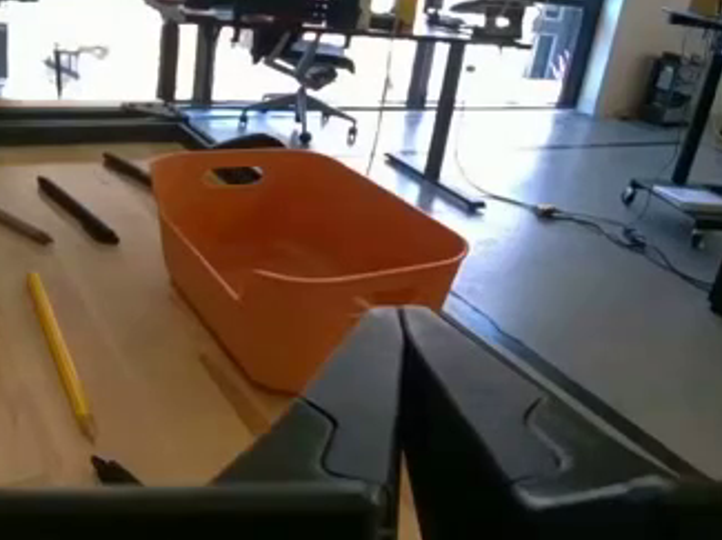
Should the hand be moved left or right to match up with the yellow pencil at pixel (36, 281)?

left

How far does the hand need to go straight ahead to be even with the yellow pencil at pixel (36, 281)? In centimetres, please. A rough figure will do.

Something like 32 centimetres.

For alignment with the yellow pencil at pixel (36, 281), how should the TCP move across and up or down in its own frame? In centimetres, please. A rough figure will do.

Move 20 centimetres left and 15 centimetres down.

